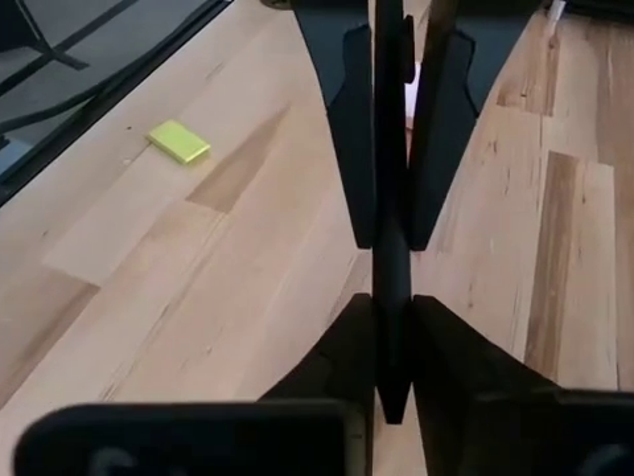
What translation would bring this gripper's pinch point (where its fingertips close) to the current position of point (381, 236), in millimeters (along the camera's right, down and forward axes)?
(-2, -19, 2)

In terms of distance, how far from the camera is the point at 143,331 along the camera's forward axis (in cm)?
22.2

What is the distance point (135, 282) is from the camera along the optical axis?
240 mm

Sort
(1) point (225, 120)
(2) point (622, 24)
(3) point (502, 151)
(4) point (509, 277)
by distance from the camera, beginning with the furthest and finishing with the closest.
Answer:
1. (2) point (622, 24)
2. (1) point (225, 120)
3. (3) point (502, 151)
4. (4) point (509, 277)

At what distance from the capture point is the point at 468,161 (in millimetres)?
289

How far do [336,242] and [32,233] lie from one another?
0.588ft

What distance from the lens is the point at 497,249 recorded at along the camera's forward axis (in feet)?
0.800

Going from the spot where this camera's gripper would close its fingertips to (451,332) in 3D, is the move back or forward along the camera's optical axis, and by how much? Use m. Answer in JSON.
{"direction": "back", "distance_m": 0.028}

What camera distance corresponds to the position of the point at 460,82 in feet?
0.330

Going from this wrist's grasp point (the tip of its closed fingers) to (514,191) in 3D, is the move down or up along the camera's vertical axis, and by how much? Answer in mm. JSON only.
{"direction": "up", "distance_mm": 49}

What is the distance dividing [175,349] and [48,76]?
2.014 meters

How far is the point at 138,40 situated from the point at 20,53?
48.3 centimetres

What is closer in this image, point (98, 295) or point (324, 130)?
point (98, 295)

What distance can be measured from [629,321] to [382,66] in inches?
7.79

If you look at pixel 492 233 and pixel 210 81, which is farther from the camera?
pixel 210 81

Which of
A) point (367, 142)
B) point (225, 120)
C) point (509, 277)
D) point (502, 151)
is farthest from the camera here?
point (225, 120)

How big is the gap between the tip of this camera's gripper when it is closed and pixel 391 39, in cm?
7.7

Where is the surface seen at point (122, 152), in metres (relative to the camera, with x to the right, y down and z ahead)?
(-0.133, -0.059, 0.303)

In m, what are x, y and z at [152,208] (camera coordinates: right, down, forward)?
(-0.101, -0.018, 0.271)

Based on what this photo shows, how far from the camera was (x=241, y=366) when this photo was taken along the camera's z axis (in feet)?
0.686

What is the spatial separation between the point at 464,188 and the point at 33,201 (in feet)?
0.895

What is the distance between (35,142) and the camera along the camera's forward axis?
0.301m

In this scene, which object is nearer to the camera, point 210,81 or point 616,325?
point 616,325

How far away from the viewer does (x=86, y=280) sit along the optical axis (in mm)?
241

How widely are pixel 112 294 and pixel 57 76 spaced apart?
1949 mm

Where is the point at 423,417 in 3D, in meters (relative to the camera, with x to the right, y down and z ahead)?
(0.019, 0.032, 0.076)

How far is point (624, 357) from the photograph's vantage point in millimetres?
202
